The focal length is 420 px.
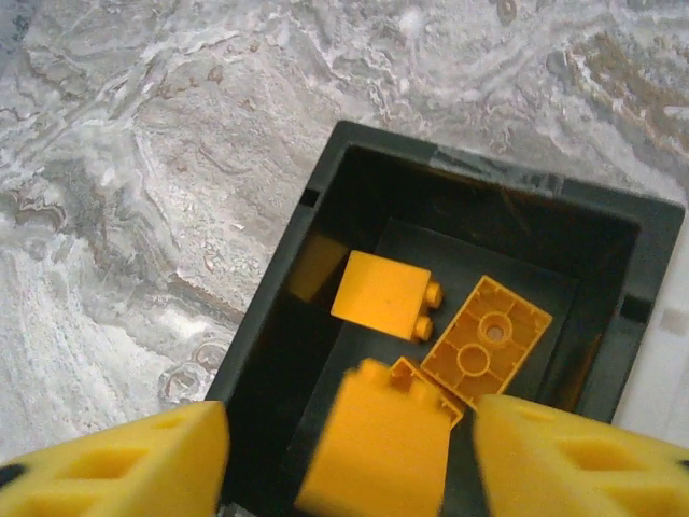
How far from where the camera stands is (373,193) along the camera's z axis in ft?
0.627

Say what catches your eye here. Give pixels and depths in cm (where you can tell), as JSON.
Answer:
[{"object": "blurred orange-yellow brick", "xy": [376, 451]}, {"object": "black bin", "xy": [280, 312], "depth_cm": 16.0}]

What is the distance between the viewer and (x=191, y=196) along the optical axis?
280mm

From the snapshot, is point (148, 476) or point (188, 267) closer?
point (148, 476)

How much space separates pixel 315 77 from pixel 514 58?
0.397 feet

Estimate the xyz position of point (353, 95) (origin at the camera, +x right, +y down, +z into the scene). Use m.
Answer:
(0.005, -0.102, 0.261)

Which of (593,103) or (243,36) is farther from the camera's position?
(243,36)

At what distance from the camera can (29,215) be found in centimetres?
32.3

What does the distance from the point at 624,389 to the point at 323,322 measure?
0.121 m

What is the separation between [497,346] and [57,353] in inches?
10.98

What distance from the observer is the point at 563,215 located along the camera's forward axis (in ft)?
0.461

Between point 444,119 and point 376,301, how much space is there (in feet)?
0.392

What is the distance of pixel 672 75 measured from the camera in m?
0.208

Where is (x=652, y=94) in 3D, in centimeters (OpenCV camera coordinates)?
(15.4, -8.2, 20.8)

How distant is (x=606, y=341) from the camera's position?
4.69 inches

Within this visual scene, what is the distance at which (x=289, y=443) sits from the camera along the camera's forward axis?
0.703ft

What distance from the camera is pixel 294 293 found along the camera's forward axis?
16.4 cm

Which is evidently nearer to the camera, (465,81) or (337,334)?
(337,334)
